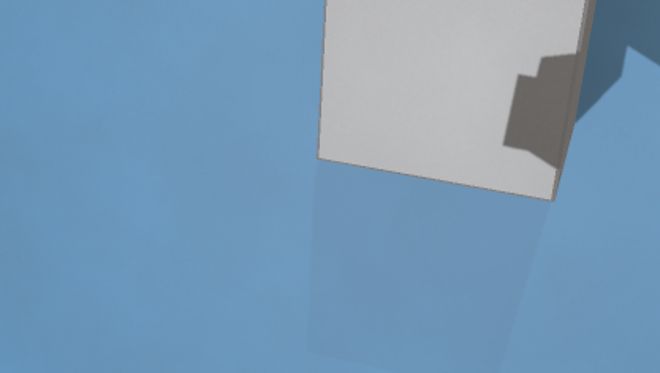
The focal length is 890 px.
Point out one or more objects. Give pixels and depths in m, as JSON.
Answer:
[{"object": "block", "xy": [456, 38], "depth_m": 0.190}]

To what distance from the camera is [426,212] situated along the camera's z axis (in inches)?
10.67

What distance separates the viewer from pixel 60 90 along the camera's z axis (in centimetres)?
29.8

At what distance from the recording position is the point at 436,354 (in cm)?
28.9

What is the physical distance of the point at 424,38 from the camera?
0.630 ft

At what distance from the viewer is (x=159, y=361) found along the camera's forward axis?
330 millimetres

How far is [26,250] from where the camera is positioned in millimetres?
330
